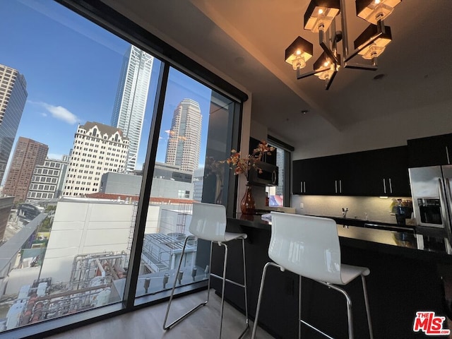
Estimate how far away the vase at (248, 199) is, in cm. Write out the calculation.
Opposite edges: (247, 184), (247, 214)
Physical span ≈ 36.6 cm
Apparent span = 214 - 184 = 30 px
Focal length ≈ 180 px
Distance = focal length * physical span / apparent span = 180 * 36.6 / 30 = 219.6 cm
